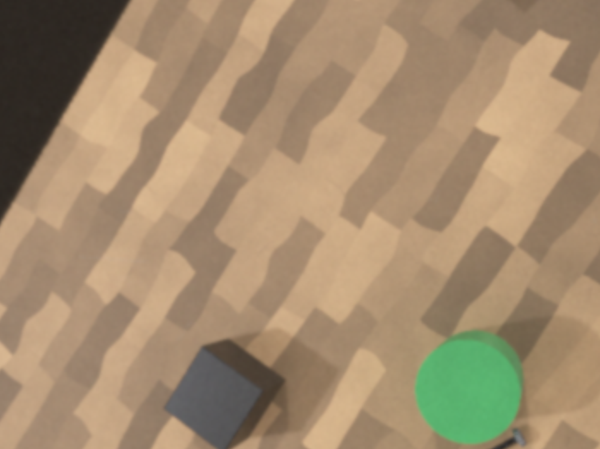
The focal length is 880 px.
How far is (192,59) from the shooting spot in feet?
1.190

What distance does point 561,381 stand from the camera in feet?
1.048

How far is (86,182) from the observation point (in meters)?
0.375

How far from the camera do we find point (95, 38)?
0.749 metres

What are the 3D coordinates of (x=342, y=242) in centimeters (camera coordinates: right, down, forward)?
(1.6, 0.7, 34.3)

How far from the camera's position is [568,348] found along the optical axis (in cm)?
31.9

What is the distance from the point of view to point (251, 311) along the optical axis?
13.90 inches

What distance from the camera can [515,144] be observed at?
32.6 centimetres

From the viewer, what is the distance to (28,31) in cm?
66.9
